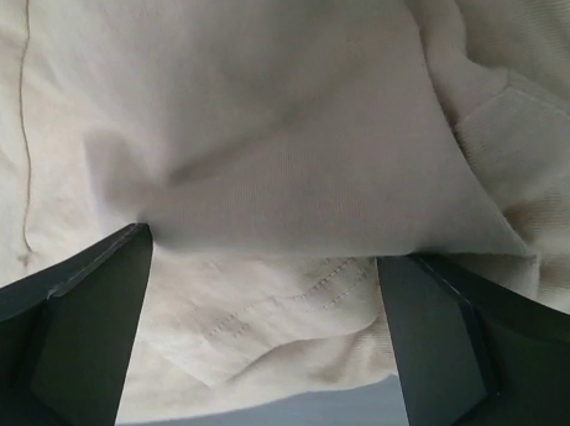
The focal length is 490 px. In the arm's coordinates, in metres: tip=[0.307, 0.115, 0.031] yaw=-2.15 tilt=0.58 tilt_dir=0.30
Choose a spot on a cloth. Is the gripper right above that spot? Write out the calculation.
Cloth: at (214, 64)
Spot straight below the gripper: (261, 239)
Error right in the image ≈ -0.018 m
Error up in the image ≈ 0.050 m
Image right, in the arm's axes = (cos(yaw), sin(yaw)) = (cos(-2.15), sin(-2.15)) = (-0.547, -0.837)
Image up, in the arm's axes = (-sin(yaw), cos(yaw)) = (0.837, -0.547)
Move = error right × image right + error up × image up = -0.018 × (-0.547, -0.837) + 0.050 × (0.837, -0.547) = (0.052, -0.012) m
New position = tip + move = (0.307, 0.115) + (0.052, -0.012) = (0.359, 0.103) m
Distance to move = √(0.052² + (-0.012)²) = 0.053 m
Lined up (within 0.02 m)? 0.053 ≥ 0.02, so no
